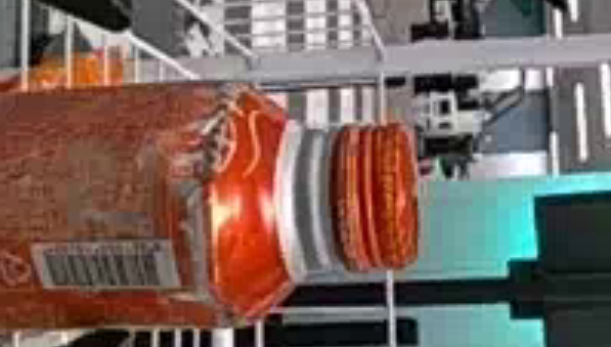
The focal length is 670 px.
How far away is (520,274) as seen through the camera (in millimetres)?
1202

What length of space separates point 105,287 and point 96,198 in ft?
0.07

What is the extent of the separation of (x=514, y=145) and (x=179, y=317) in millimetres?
7942

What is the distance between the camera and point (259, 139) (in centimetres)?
15.9

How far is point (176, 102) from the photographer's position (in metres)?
0.16

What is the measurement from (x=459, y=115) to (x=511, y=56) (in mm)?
7660

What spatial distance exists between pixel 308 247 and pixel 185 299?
0.03 meters

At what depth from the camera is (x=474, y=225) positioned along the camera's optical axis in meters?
2.04

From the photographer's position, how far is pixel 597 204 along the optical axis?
49.23 inches

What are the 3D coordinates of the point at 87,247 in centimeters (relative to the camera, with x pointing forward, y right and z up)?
(15.4, -4.7, -1.6)

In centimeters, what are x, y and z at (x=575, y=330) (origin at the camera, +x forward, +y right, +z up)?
(123.1, 52.3, -30.4)

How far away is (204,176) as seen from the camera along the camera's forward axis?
0.483 ft

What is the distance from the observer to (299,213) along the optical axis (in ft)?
0.51

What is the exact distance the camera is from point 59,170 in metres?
0.16

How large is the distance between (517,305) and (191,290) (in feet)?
3.77

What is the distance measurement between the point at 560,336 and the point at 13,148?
49.64 inches

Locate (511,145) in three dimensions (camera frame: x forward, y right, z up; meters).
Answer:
(7.697, 2.458, 0.330)

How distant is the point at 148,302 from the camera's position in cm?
15.7
